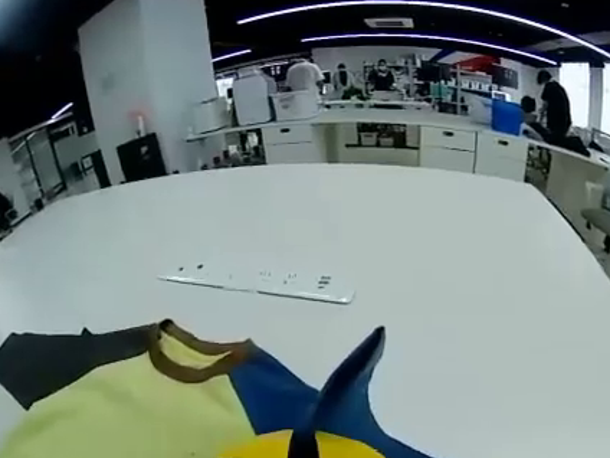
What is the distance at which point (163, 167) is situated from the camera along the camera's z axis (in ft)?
8.099

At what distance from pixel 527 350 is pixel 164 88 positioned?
9.672ft

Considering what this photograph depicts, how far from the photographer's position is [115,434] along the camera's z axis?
0.196 metres

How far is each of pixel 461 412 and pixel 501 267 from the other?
0.263 meters

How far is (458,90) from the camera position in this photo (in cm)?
455.1

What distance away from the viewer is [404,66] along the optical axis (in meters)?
5.086

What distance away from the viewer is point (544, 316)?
28.5 centimetres

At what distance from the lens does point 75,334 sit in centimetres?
33.3

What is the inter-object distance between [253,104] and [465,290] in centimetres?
223.0

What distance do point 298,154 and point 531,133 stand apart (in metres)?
1.828

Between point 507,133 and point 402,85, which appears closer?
point 507,133

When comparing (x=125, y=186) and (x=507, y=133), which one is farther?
(x=507, y=133)

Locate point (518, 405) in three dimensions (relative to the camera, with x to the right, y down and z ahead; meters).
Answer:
(0.201, 0.148, 0.192)

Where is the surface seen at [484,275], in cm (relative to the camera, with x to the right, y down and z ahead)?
(25.2, 5.4, 37.2)

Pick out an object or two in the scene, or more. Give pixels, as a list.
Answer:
- blue sleeve (347, 388)

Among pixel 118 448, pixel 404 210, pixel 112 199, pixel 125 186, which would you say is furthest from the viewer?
pixel 125 186

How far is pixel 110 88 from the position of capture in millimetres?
2276

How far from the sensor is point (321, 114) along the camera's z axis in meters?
2.424
